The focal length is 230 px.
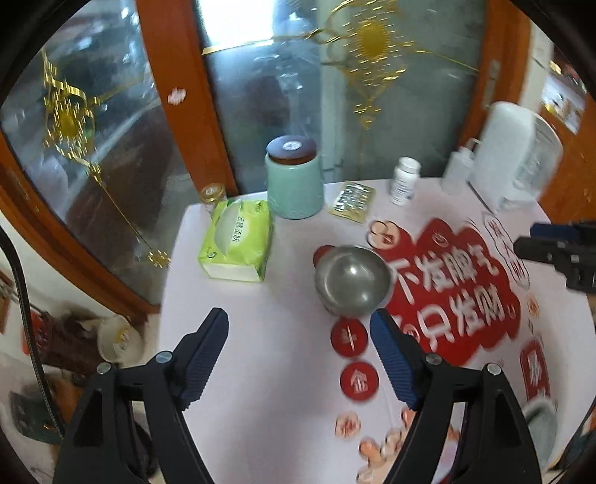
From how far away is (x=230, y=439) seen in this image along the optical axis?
242 mm

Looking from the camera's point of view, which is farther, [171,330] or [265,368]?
[171,330]

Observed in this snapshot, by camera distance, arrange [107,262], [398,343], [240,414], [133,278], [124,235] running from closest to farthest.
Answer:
[398,343] < [240,414] < [124,235] < [107,262] < [133,278]

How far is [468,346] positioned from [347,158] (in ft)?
1.543

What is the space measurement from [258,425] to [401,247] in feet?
1.290

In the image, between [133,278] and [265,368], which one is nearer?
[265,368]

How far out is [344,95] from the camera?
1.204 feet

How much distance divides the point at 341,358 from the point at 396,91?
20.28 inches

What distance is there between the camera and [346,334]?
32.6 centimetres

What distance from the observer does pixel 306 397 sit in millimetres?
278

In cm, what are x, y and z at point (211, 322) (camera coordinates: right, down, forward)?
(-3.7, 3.0, 9.2)

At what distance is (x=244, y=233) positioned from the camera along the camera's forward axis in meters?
0.369

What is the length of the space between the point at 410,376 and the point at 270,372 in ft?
0.929

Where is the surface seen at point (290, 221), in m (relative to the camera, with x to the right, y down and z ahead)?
(-0.012, -0.062, 0.458)

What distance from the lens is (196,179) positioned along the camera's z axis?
454mm

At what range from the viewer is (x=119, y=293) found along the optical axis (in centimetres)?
85.9

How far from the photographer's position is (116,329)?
94.0cm
